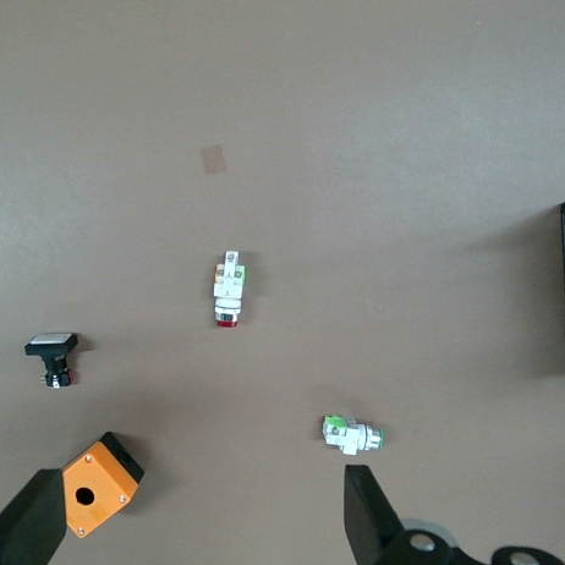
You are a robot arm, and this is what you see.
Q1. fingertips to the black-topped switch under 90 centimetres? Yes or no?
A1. Yes

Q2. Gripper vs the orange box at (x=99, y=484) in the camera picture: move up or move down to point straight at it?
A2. down

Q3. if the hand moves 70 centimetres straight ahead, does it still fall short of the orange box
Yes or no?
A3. No

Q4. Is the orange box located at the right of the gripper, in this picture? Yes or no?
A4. No

